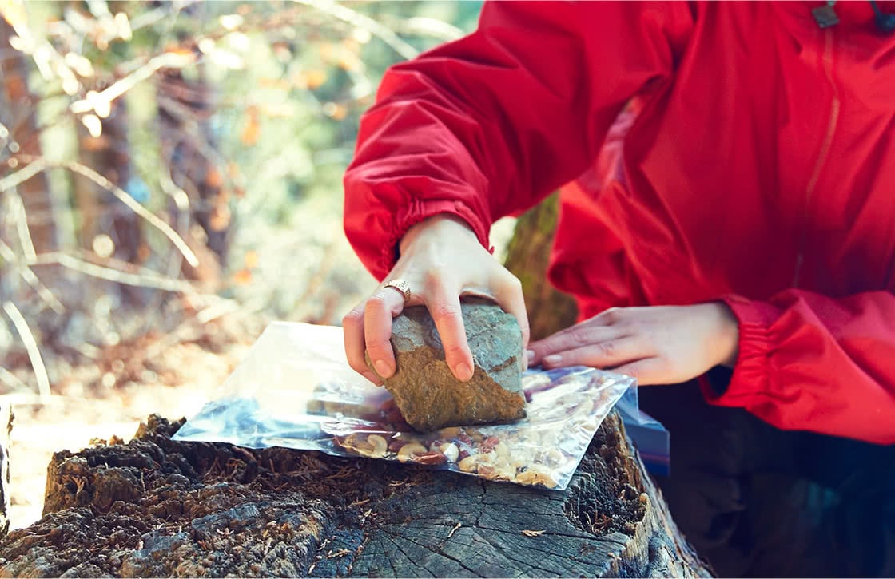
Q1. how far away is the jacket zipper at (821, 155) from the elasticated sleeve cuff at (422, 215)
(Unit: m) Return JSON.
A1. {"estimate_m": 0.37}

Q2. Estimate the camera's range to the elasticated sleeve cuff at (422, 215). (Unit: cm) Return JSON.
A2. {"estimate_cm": 87}

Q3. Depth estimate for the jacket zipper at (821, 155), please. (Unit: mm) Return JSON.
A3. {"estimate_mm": 947}

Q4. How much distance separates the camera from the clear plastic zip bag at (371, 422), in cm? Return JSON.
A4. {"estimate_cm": 83}

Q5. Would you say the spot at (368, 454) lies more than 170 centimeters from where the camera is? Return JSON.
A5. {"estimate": false}

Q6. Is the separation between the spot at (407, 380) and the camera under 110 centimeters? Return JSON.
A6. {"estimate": true}

